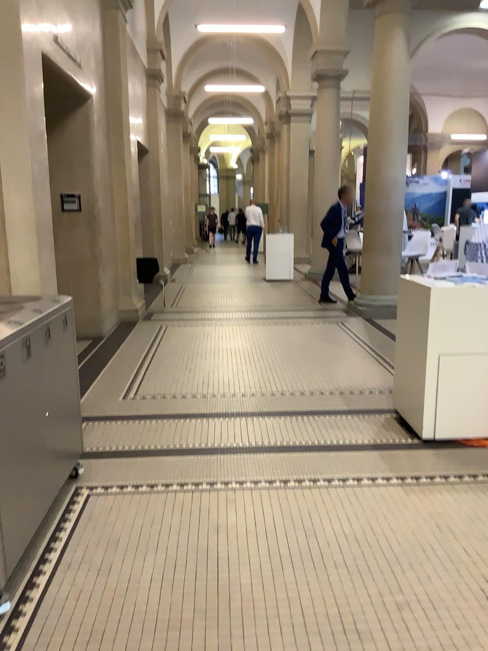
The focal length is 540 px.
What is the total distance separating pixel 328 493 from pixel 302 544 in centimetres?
50

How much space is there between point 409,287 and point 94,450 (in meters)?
2.34

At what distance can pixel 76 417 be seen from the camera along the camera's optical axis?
282cm

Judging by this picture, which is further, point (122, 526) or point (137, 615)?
point (122, 526)

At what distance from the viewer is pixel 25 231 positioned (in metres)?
3.20

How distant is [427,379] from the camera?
332cm

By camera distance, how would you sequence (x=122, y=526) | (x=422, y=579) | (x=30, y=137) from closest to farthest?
(x=422, y=579) < (x=122, y=526) < (x=30, y=137)

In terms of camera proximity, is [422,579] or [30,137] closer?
[422,579]

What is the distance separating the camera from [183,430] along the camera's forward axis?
12.2ft

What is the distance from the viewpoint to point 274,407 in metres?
4.14

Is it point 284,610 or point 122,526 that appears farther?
point 122,526

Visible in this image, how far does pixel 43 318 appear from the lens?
2.43 meters

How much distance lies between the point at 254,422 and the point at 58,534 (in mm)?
1672

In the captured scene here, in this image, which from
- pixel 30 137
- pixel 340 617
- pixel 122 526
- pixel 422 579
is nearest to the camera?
pixel 340 617

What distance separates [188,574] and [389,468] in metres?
1.43

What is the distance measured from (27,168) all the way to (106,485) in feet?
6.18

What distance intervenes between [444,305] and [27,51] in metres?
3.37

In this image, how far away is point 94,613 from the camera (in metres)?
2.01

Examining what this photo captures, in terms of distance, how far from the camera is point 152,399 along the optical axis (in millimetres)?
4309

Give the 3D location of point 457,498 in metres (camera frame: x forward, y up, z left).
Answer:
(2.82, -0.94, -1.12)

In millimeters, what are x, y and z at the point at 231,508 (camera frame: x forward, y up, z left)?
(2723, -958, 59)

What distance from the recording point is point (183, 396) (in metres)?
4.35

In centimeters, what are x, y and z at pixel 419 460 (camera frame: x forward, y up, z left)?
(323, -85, -106)
